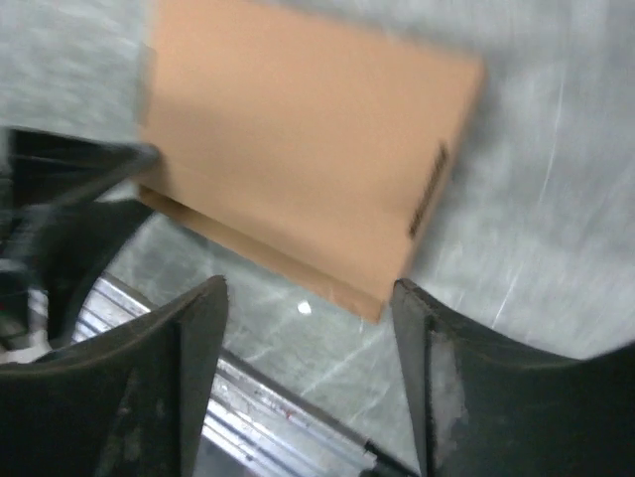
Input: What's the camera depth reading for the spot at pixel (277, 448) (cm)?
Output: 32.5 centimetres
Input: Quick one: depth of the spot at pixel (464, 181) (cm)?
Output: 22.2 centimetres
Input: Depth to the spot at pixel (521, 39), please. (Unit: cm)
Output: 19.7 centimetres
Input: Quick check: how far is the spot at pixel (74, 48) from the spot at pixel (277, 448) (cm)?
Output: 37.1 centimetres
Input: in the picture how much farther away the spot at pixel (485, 272) is than the spot at pixel (40, 220)
(Unit: cm)
Output: 4.1 centimetres
Input: How far is the spot at pixel (69, 213) from where the picture was taken (cm)?
Output: 20.8 centimetres
Input: What depth does the camera see the spot at pixel (74, 48) at (cm)?
Output: 31.6 centimetres
Input: What distance separates the spot at pixel (40, 220) from the spot at pixel (69, 213) (cm)?
Output: 2.0 centimetres
